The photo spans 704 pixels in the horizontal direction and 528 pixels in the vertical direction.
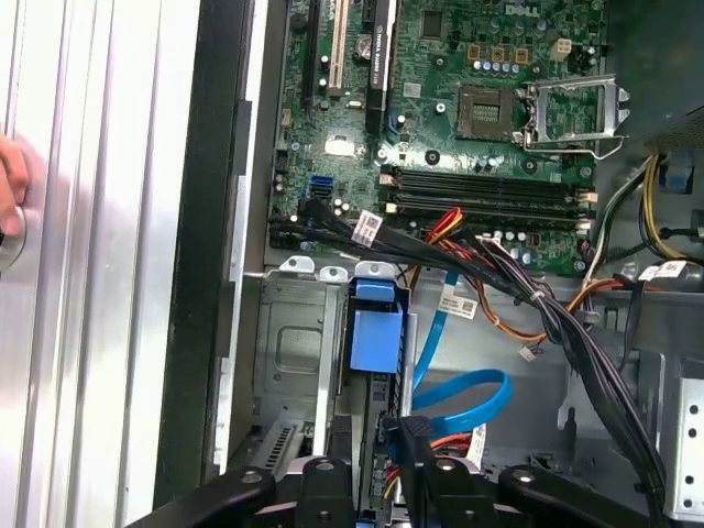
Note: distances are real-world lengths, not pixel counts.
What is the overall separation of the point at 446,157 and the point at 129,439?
341 mm

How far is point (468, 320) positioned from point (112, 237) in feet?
0.977

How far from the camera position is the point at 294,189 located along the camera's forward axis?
336mm

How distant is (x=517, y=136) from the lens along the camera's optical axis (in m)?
0.335

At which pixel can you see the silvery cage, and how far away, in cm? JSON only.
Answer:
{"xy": [287, 340], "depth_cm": 34.8}

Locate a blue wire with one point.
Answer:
[475,417]

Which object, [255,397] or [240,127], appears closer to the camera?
[240,127]

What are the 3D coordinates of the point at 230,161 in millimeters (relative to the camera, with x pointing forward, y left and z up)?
(180, 49, 44)

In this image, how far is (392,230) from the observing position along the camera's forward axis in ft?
0.857

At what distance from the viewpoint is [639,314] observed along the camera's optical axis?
26.1 cm

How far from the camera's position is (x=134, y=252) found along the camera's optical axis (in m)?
0.356

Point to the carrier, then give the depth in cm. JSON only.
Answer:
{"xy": [374, 329], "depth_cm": 19.4}

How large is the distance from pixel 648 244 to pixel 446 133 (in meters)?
0.167

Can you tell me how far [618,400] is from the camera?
0.766ft

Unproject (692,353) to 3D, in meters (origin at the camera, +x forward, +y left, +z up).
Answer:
(0.224, -0.178, -0.044)

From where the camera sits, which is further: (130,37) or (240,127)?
(130,37)

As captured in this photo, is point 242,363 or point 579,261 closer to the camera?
point 242,363

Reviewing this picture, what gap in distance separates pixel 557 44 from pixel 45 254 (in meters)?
0.439

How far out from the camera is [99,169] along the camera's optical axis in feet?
1.176

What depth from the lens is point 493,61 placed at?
0.337m
